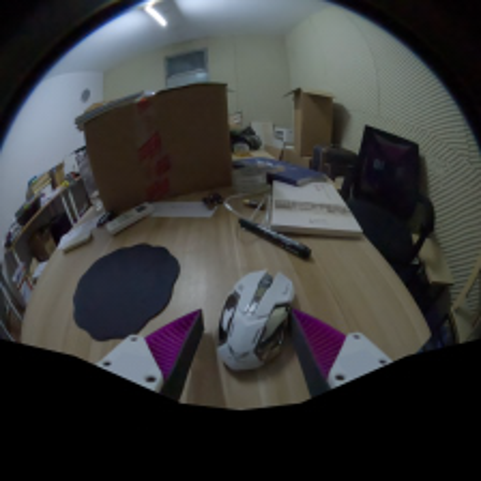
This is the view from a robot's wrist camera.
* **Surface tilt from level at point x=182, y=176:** 89°
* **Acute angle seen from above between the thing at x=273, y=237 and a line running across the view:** 45°
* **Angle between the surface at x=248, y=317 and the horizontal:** 11°
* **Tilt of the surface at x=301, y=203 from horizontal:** 1°
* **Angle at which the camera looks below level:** 38°
